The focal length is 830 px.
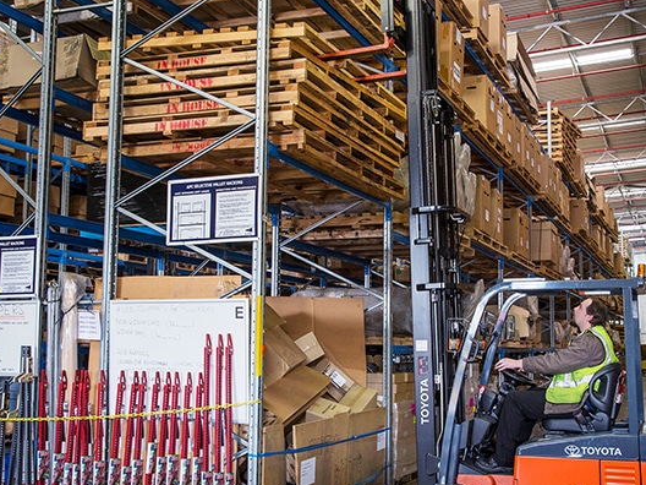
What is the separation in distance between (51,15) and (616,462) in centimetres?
513

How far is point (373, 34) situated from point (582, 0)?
10.6 m

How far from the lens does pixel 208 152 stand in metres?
6.08

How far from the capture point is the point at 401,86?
9.96m

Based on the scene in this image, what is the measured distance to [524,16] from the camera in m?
16.8

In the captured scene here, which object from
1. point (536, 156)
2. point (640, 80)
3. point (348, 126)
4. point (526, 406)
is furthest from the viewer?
point (640, 80)

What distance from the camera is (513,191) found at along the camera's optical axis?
13259mm

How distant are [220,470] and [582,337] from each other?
2.46 meters

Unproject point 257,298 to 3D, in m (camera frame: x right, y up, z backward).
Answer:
(-0.42, -0.36, -5.33)

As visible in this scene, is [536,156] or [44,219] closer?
[44,219]

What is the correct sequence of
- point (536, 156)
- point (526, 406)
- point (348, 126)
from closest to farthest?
point (526, 406)
point (348, 126)
point (536, 156)

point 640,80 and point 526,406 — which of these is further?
point 640,80

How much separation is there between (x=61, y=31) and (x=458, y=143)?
13.5 ft

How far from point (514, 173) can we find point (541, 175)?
1415 millimetres

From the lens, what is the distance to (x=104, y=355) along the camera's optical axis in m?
5.83

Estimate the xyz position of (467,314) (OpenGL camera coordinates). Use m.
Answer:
(1.36, -0.67, -7.73)

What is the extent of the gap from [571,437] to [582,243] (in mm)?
13001

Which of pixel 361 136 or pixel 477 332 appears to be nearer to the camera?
pixel 477 332

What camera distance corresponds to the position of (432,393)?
586cm

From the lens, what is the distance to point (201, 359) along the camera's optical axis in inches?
217

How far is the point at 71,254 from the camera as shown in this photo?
1169 cm

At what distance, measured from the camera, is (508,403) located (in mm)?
5398

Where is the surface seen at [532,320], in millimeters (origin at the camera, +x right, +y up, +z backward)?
(3140, -1162, -12278)
